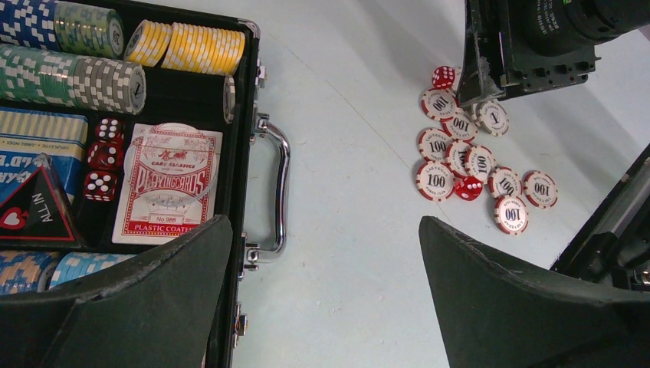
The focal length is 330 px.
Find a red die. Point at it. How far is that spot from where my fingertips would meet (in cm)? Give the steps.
Where the fingertips would meet: at (321, 224), depth ≈ 14.9 cm
Red die: at (100, 183), depth ≈ 22.9 cm
Forward = object depth - fingertip depth = 22.9 - 14.9 = 8.0 cm
Right of the fingertips ≈ -15.6 cm
Down from the fingertips ≈ -1.9 cm
Straight-line distance = √(forward² + right² + down²) = √(8.0² + (-15.6)² + (-1.9)²) = 17.6 cm
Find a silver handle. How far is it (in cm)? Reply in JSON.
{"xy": [260, 254], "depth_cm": 25.6}
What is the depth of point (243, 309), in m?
0.252
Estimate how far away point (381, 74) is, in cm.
34.2
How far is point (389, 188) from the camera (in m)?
0.308
